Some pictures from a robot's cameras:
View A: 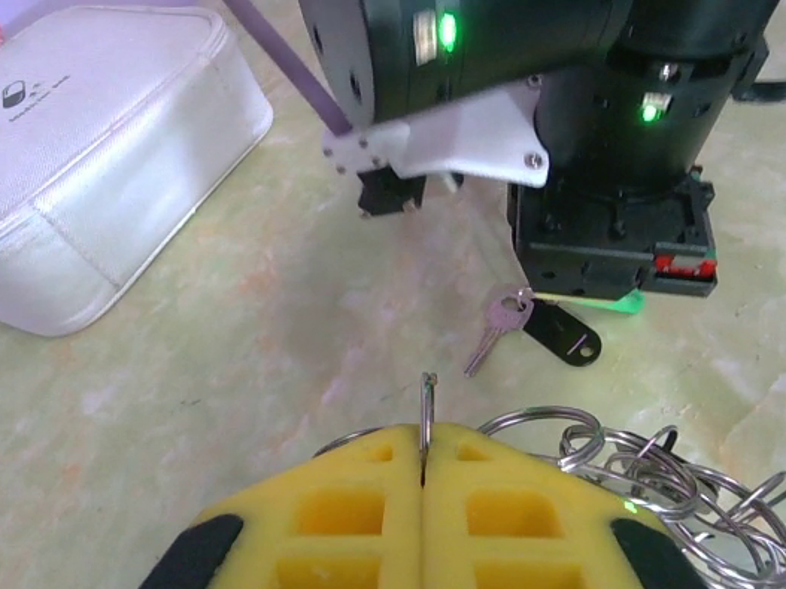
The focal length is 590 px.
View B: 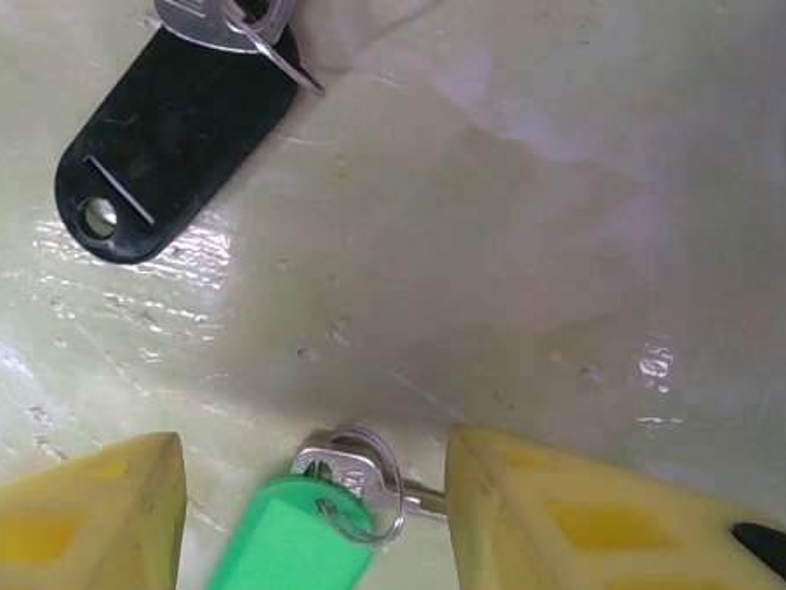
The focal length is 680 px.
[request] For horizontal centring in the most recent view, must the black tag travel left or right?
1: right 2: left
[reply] 1
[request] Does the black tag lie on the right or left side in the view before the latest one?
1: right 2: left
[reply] 1
